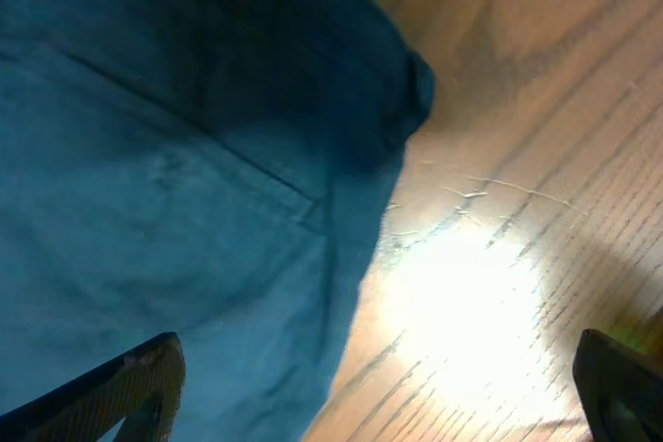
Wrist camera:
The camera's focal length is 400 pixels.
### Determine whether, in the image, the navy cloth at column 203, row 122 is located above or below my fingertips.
In the image, the navy cloth at column 203, row 122 is above the fingertips.

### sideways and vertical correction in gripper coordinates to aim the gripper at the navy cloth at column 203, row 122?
Move the gripper 8.2 cm to the left and 3.5 cm up.

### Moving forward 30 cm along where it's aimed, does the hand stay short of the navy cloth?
No

